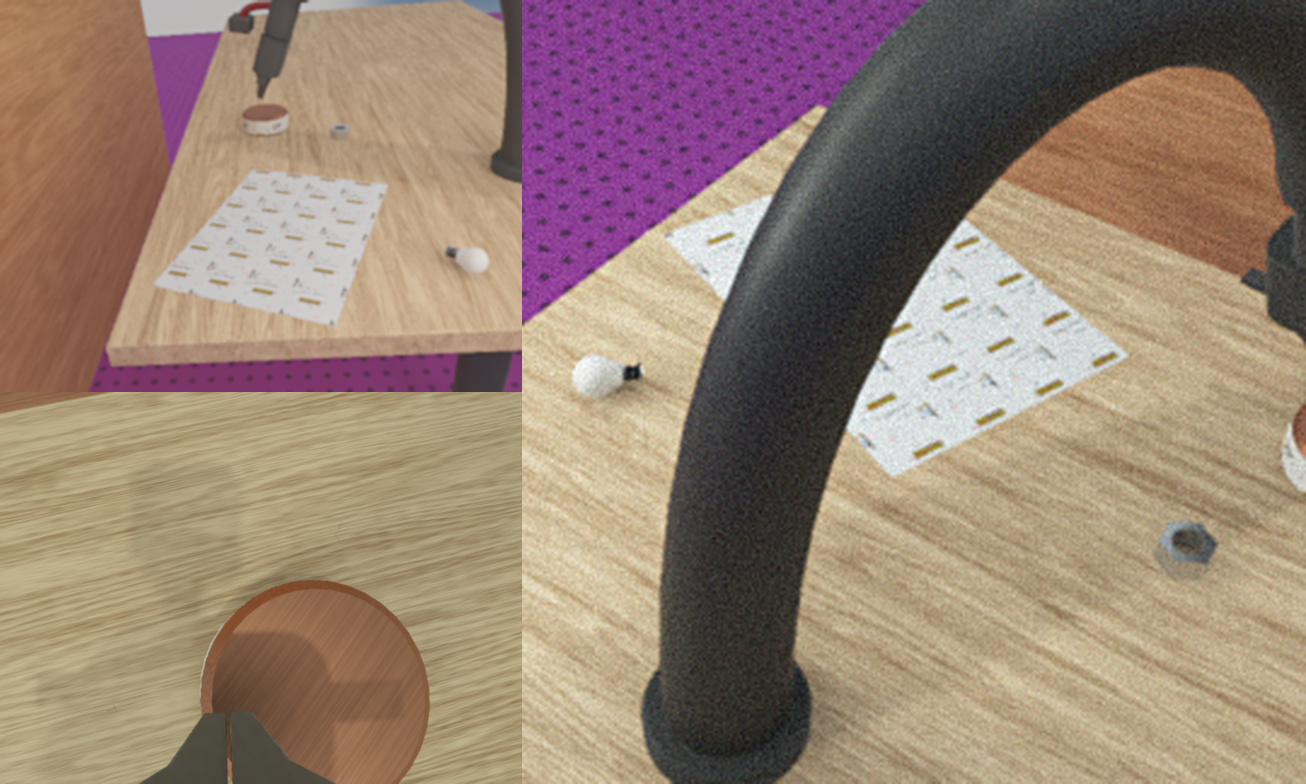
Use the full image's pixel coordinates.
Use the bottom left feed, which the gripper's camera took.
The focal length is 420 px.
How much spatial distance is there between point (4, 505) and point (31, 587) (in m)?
0.04

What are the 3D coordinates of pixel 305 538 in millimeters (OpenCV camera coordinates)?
(21, -23, 195)

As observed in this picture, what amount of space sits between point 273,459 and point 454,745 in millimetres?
152

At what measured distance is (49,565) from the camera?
177mm

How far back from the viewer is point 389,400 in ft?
0.69

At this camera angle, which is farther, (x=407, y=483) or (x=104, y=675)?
(x=407, y=483)

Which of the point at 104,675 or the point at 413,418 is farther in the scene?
the point at 413,418

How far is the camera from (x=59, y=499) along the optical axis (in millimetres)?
182

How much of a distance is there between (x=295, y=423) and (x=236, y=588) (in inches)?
3.33

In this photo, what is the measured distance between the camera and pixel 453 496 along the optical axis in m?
0.21

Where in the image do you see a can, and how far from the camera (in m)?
(323, 680), 0.152 m

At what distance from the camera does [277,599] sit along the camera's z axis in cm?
15.4

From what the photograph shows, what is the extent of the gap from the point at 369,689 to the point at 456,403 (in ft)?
0.50

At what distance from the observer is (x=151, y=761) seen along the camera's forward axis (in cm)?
17.3

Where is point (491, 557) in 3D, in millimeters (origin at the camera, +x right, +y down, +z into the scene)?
(108, -14, 207)

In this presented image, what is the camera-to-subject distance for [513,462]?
0.22 metres

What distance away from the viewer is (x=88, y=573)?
7.06 inches
